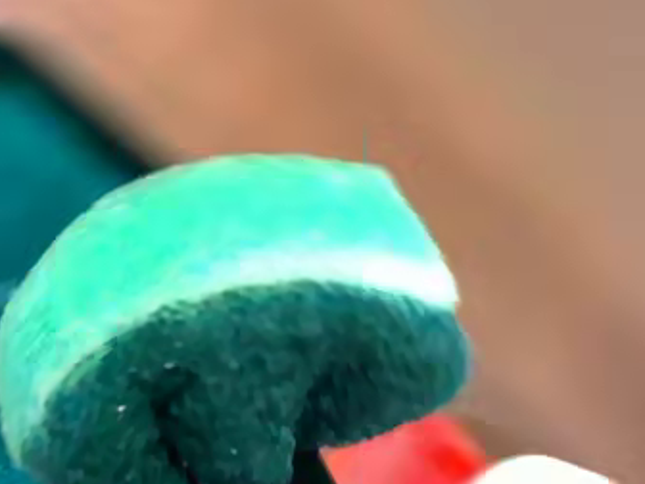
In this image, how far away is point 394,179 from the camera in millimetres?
472

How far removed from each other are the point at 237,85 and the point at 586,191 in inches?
12.50

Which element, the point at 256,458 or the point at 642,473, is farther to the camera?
the point at 642,473

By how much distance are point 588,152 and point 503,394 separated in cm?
20.1

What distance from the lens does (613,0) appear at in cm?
41.7

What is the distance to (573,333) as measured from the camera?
565 millimetres

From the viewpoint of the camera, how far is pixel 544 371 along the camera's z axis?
53.0 cm

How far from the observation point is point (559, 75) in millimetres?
476

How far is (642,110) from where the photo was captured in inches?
18.58

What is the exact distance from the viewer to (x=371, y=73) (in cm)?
48.4

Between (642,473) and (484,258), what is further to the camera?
(642,473)

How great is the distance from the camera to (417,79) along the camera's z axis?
0.51 metres

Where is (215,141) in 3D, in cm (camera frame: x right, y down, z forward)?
(-6.8, -6.3, 38.4)

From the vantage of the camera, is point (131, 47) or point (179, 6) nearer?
point (131, 47)

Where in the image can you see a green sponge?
(231,323)

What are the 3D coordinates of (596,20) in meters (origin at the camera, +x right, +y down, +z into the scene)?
(0.179, -0.147, 0.432)

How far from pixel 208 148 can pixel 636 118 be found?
0.31 meters

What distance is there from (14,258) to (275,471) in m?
0.27
